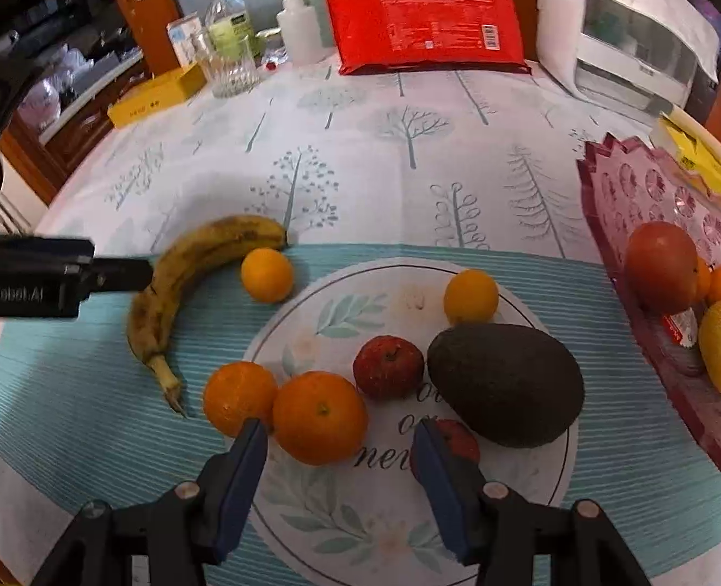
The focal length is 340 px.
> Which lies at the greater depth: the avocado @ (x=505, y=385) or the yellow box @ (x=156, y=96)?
yellow box
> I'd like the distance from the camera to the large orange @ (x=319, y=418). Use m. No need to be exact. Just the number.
0.13
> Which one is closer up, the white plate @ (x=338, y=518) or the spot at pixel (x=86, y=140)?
white plate @ (x=338, y=518)
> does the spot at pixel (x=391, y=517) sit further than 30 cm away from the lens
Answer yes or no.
No.
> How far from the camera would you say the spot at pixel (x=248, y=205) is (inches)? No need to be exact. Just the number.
10
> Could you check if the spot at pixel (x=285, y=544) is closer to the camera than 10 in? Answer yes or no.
Yes.
